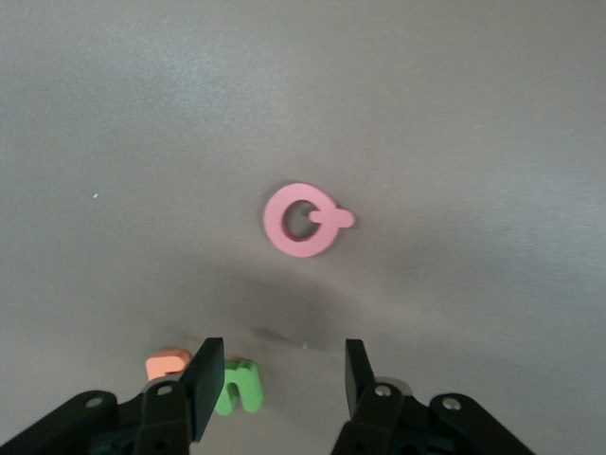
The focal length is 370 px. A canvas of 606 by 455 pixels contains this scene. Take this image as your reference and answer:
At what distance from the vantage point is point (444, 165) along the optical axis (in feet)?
0.521

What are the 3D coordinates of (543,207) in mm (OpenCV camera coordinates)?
(103, -10, 157)

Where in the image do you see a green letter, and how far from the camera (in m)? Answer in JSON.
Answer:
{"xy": [240, 387], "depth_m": 0.176}

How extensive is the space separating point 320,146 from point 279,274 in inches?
2.45

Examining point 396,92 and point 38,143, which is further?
point 38,143

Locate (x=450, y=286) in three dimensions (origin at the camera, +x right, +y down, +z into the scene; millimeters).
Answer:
(66, 25, 167)

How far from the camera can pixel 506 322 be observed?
0.548 feet

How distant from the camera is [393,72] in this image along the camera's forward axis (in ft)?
0.508

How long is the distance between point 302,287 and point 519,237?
0.099 metres

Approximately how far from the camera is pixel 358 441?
8.5 centimetres

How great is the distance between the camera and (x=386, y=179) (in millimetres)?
162

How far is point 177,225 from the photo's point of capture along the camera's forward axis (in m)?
0.176

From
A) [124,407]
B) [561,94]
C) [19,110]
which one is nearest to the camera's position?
[124,407]

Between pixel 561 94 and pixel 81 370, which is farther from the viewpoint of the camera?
pixel 81 370

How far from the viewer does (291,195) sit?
0.160m

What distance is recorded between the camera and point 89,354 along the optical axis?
194 mm

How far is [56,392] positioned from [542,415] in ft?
0.822

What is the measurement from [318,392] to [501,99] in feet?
0.520
